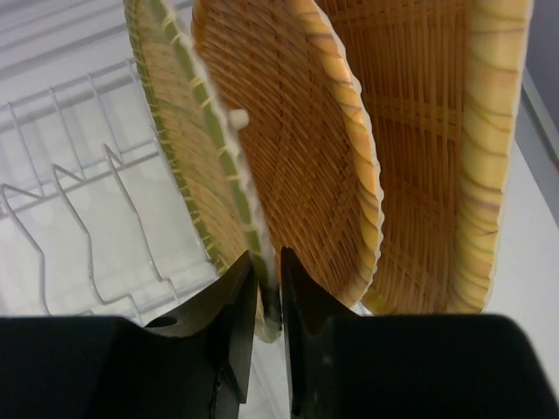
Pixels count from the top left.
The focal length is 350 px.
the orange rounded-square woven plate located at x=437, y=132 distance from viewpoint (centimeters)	10
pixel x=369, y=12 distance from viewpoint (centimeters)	12
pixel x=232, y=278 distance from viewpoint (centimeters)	11
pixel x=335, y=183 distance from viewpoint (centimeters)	14
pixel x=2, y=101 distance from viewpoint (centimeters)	27
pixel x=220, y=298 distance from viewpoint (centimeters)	9
